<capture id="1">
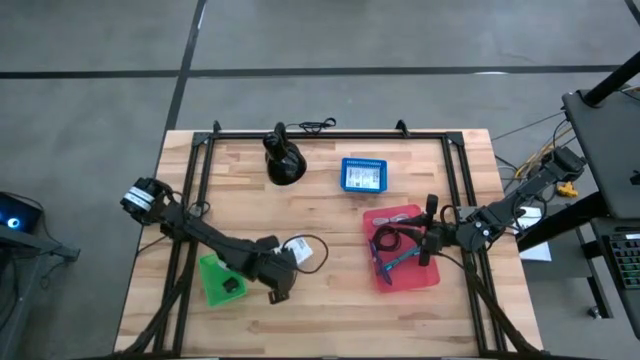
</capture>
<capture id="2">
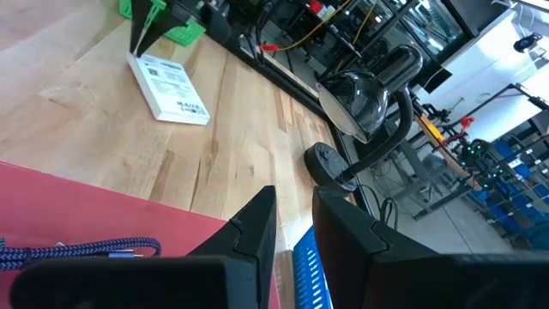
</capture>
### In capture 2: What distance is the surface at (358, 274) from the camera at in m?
Around 0.067 m.

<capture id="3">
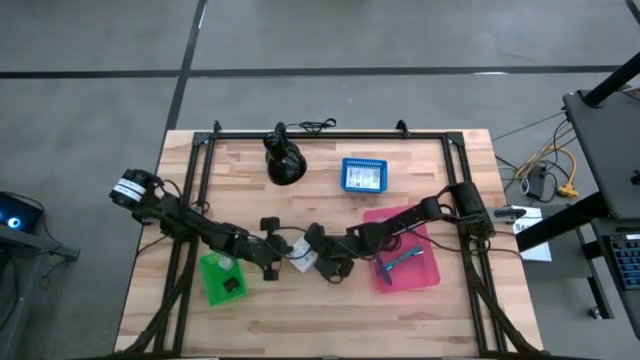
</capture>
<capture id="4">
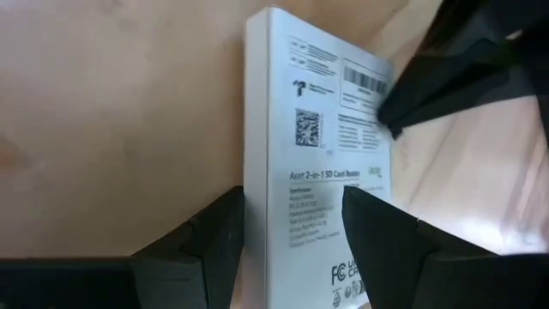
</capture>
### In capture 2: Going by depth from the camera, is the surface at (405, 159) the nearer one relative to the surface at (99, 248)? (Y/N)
N

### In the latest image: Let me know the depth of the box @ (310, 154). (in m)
It's roughly 0.106 m from the lens.

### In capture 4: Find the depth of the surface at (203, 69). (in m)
I'd estimate 0.101 m.

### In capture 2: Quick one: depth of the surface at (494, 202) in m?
Roughly 3.799 m from the viewpoint.

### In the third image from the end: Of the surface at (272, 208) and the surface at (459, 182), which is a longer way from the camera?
The surface at (459, 182), by depth.

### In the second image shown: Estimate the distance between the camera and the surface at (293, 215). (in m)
Around 0.419 m.

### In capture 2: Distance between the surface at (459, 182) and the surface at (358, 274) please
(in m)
About 3.790 m apart.

